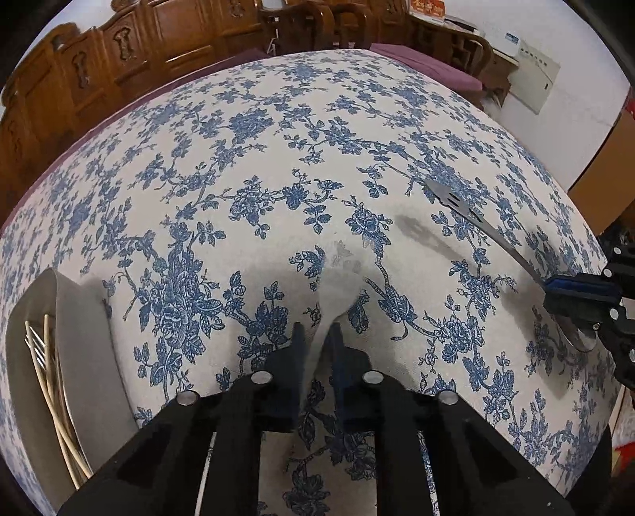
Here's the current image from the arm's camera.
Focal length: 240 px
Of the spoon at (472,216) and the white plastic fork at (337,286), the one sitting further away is the white plastic fork.
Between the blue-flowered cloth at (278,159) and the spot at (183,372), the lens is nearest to the spot at (183,372).
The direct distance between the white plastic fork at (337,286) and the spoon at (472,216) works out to 8.5 cm.
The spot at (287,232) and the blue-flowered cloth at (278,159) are 7.8 cm apart.
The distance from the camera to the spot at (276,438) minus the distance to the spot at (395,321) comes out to -2.9 cm.
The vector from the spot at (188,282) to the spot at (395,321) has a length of 13.1 cm.
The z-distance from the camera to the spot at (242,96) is 25.9 cm.
